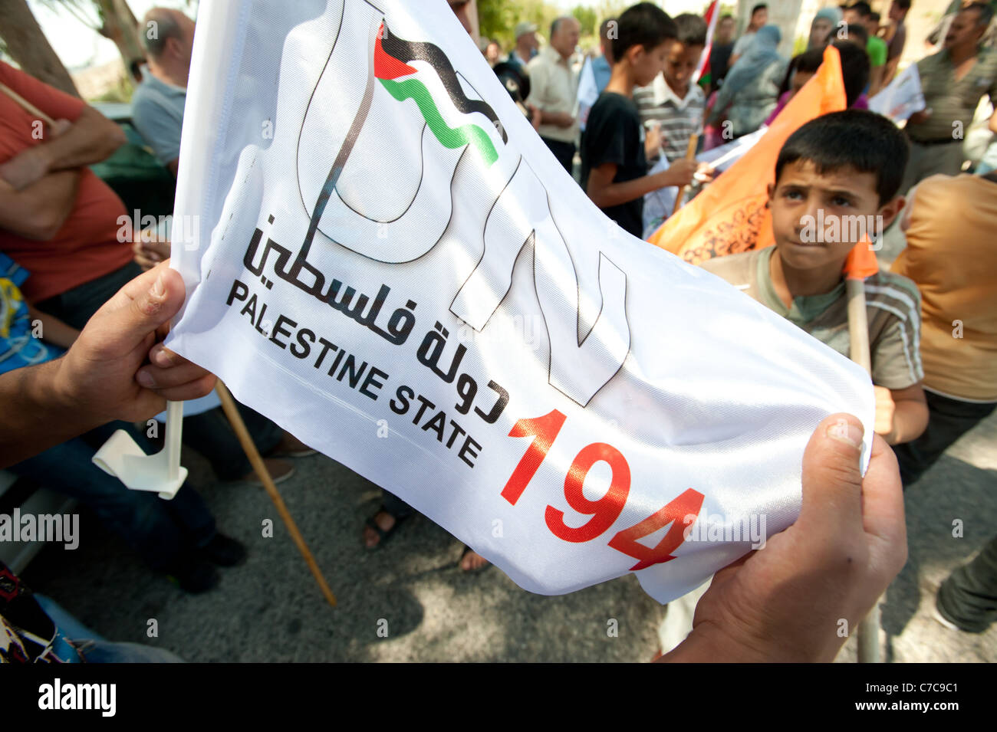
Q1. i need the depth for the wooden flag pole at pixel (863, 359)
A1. 965 mm.

